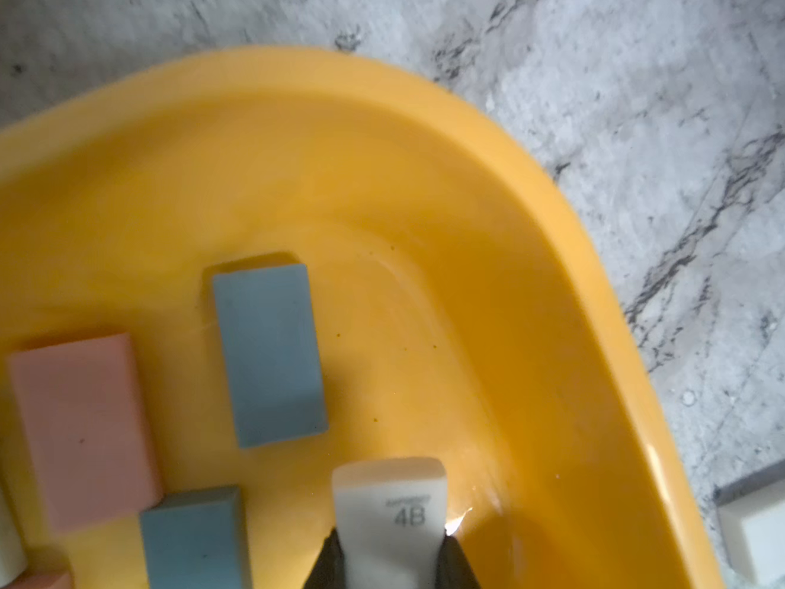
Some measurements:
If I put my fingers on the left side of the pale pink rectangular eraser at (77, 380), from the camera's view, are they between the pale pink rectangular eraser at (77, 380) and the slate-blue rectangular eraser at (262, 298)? No
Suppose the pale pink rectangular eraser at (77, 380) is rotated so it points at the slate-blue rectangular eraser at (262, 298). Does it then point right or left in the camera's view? Right
